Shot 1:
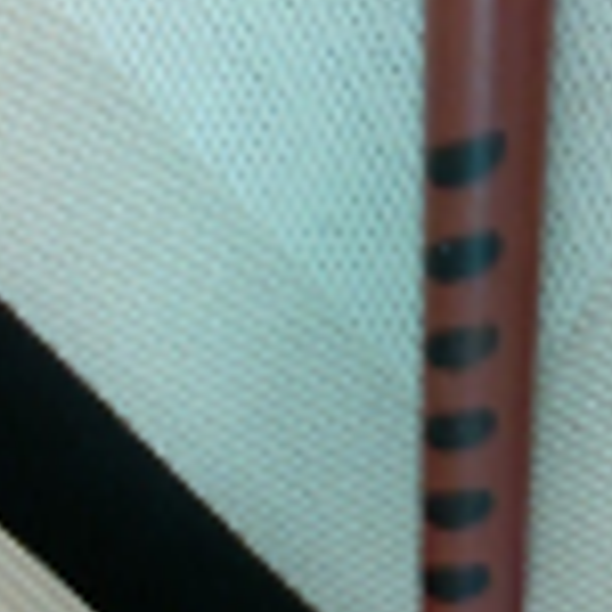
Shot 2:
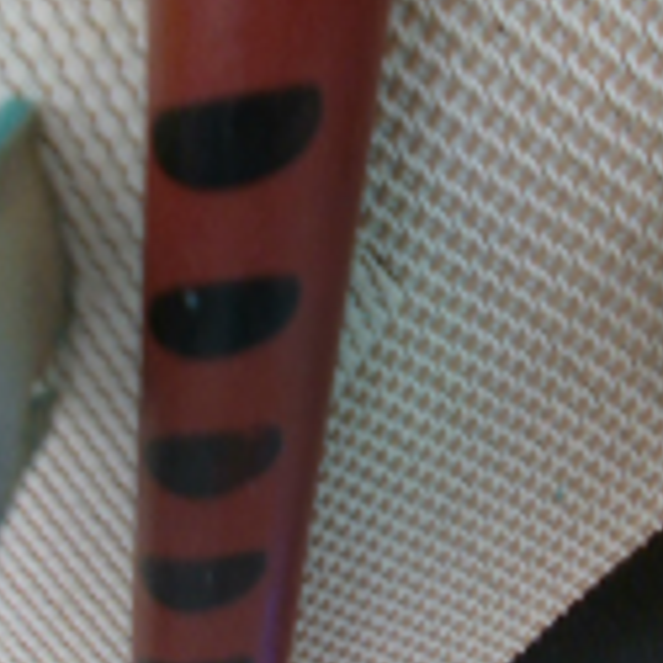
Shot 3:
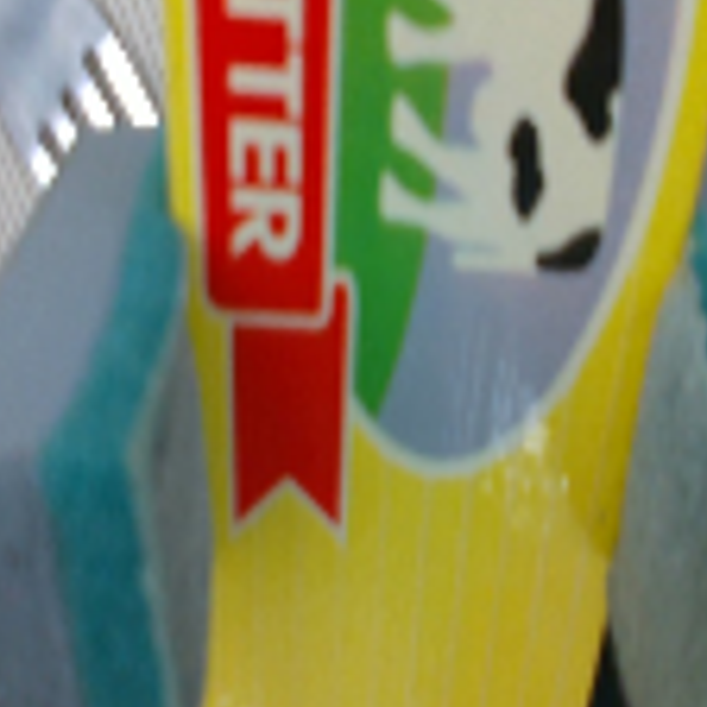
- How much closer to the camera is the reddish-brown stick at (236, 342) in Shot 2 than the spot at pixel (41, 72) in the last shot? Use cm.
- 8.1 cm.
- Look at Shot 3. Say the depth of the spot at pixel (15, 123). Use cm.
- Roughly 13.6 cm.
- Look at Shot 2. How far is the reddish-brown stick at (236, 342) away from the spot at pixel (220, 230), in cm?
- Roughly 0.7 cm.
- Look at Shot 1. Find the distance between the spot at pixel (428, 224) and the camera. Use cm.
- Roughly 15.4 cm.
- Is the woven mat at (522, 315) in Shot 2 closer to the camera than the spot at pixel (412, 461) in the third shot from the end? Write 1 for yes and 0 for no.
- 1
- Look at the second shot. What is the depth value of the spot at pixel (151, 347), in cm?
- Roughly 5.6 cm.
